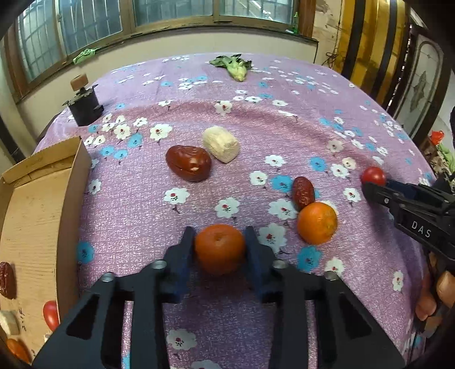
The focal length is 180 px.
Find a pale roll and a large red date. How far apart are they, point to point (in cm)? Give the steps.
Pale roll: at (221, 143), depth ≈ 15.5 cm
Large red date: at (188, 163), depth ≈ 14.2 cm
Offset across the image ≈ 3.3 cm
Depth offset = 15.5 - 14.2 = 1.3 cm
Distance = √(offset across the image² + depth offset²) = √(3.3² + 1.3²) = 3.5 cm
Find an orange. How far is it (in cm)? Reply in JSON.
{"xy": [219, 248], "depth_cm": 9.6}
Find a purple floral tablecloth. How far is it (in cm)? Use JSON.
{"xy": [256, 119], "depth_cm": 20.5}
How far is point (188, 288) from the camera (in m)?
0.103
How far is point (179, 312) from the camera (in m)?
0.092
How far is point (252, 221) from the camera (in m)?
0.134
